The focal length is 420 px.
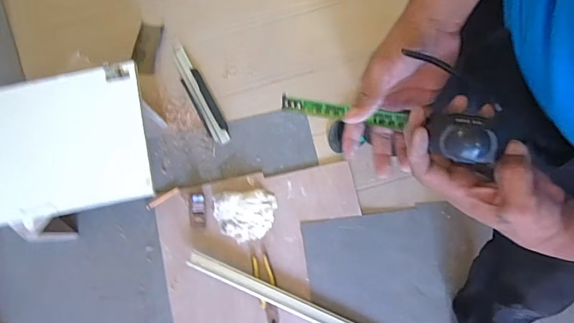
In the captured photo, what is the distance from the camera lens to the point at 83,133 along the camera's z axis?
1017mm

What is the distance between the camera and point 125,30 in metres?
1.334

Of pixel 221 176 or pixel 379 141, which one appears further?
pixel 221 176

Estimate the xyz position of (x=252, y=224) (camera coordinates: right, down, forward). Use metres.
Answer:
(-0.102, 0.184, 1.199)

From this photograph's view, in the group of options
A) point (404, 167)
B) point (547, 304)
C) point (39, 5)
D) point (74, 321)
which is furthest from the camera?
point (39, 5)

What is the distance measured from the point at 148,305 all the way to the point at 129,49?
811mm

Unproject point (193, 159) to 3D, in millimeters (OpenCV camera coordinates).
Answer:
(-286, -7, 1247)

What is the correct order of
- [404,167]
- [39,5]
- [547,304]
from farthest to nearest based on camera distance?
[39,5] > [547,304] > [404,167]

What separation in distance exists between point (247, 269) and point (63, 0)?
1.031 metres

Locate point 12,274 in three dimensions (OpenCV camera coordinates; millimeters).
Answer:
(-776, 318, 1127)

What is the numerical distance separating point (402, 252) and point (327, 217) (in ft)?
0.732

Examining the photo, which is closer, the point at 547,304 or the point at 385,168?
the point at 385,168

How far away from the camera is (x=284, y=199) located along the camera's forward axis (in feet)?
4.001

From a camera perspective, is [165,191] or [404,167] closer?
[404,167]

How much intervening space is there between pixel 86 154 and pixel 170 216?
1.000 feet

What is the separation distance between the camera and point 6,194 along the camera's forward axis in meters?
0.966

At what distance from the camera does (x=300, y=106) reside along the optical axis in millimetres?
474

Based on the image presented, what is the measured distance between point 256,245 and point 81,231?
0.514 meters

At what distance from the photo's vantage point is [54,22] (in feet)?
4.254

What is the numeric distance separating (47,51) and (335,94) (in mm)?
931

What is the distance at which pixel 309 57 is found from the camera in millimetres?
1321

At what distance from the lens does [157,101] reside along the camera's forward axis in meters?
1.278

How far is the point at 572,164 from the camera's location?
1.498 ft
